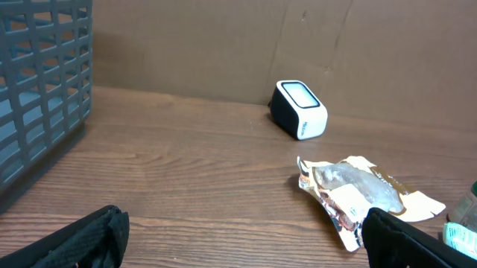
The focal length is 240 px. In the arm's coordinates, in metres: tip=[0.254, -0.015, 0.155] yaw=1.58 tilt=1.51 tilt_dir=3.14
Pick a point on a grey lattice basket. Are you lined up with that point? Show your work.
Grey lattice basket: at (45, 30)
Where the gripper would land if lowered vertically: below the image
Error right in the image ~ -0.209 m
Error up in the image ~ 0.208 m
Image right, in the arm's axes = (cos(yaw), sin(yaw)) = (cos(1.58), sin(1.58)) = (-0.009, 1.000)
Image up, in the arm's axes = (-sin(yaw), cos(yaw)) = (-1.000, -0.009)
Move = error right * image right + error up * image up = -0.209 * (-0.009, 1.000) + 0.208 * (-1.000, -0.009) = (-0.206, -0.211) m
Goal = tip + move = (0.254, -0.015) + (-0.206, -0.211) = (0.048, -0.226) m
Distance to move = sqrt((-0.206)**2 + (-0.211)**2) = 0.295 m
Lined up (within 0.02 m)? 0.295 >= 0.02, so no
